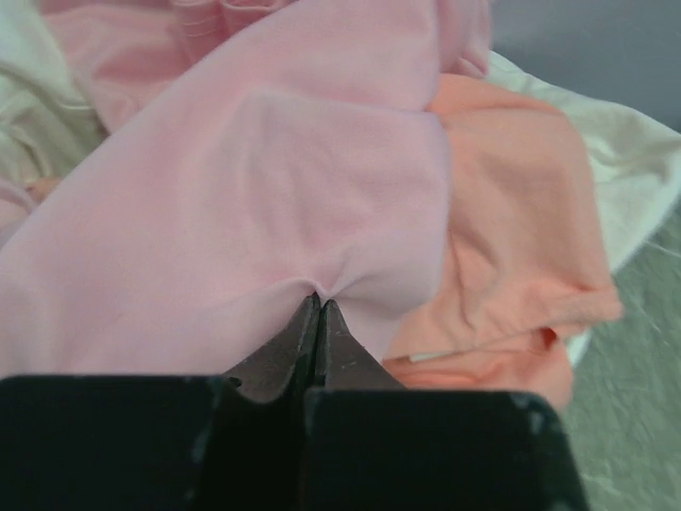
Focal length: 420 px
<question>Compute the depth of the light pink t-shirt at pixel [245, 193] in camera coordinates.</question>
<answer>About 6.0 inches</answer>
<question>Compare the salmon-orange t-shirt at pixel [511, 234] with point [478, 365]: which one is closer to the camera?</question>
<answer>The salmon-orange t-shirt at pixel [511, 234]</answer>
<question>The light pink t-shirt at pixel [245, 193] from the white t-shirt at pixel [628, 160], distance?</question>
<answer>About 9.0 inches</answer>
